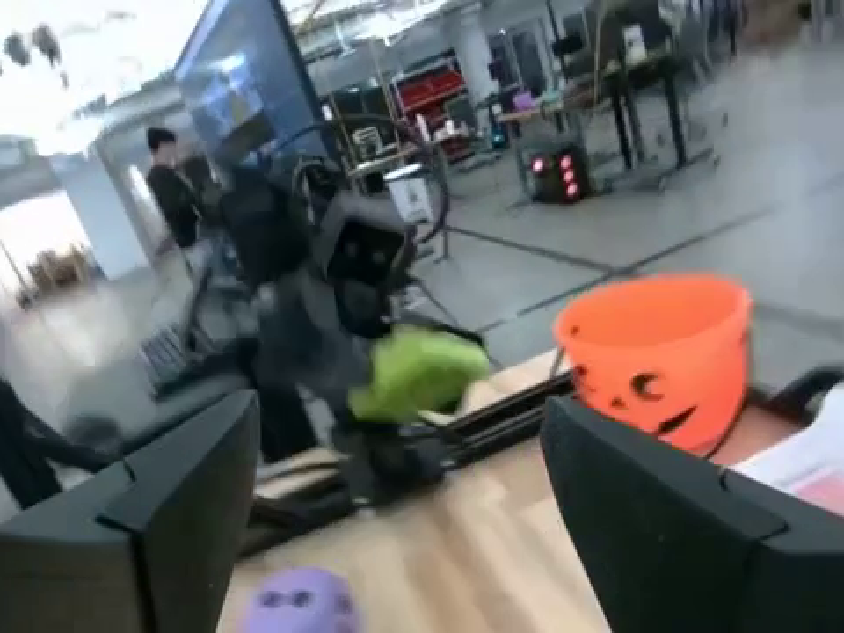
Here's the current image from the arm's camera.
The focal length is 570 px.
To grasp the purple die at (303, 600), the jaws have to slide left.
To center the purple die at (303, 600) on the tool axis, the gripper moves 5 cm to the left and 34 cm down.
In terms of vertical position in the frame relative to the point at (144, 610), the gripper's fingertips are further up.
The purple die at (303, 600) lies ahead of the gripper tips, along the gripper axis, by 27 cm.
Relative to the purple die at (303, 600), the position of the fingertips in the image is higher.
